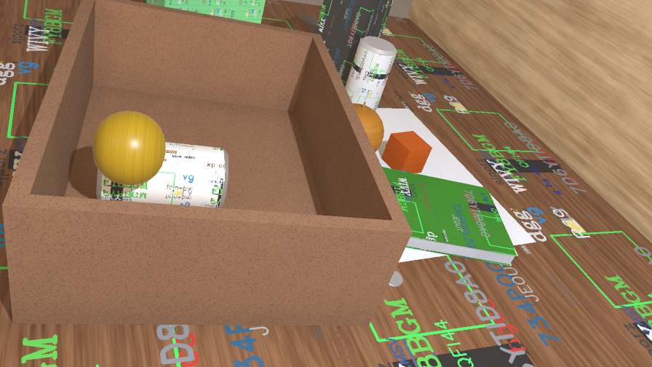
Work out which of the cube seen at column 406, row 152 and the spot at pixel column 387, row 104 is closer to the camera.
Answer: The cube seen at column 406, row 152
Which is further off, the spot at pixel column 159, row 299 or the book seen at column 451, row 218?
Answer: The book seen at column 451, row 218
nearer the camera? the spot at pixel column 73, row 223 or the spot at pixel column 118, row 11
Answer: The spot at pixel column 73, row 223
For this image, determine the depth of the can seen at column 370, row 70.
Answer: Around 751 millimeters
